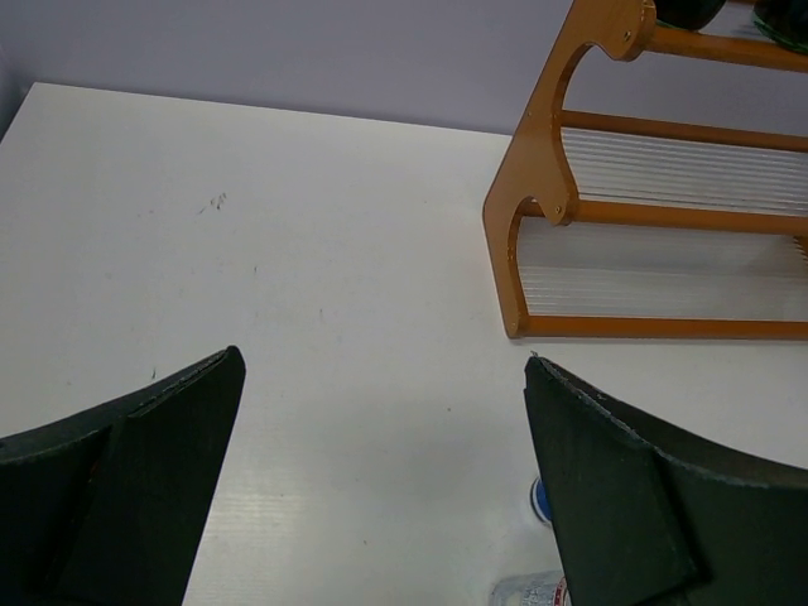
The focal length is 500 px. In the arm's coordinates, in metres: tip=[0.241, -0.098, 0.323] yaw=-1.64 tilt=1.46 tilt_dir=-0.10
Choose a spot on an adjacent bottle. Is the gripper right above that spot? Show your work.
Adjacent bottle: pixel (784, 28)
Where the gripper would land: (322, 528)
Offset right in the picture ≈ 0.291 m
Offset up in the picture ≈ 0.304 m
Picture right, in the arm's axes = (cos(yaw), sin(yaw)) = (cos(-1.64), sin(-1.64)) = (-0.069, -0.998)
Picture up, in the arm's axes = (-sin(yaw), cos(yaw)) = (0.998, -0.069)
Move = offset right × picture right + offset up × picture up = 0.291 × (-0.069, -0.998) + 0.304 × (0.998, -0.069) = (0.283, -0.311) m
Goal = tip + move = (0.241, -0.098) + (0.283, -0.311) = (0.524, -0.409) m
Length of the move = √(0.283² + (-0.311)²) = 0.420 m
Lined up (within 0.02 m)? 0.420 ≥ 0.02, so no
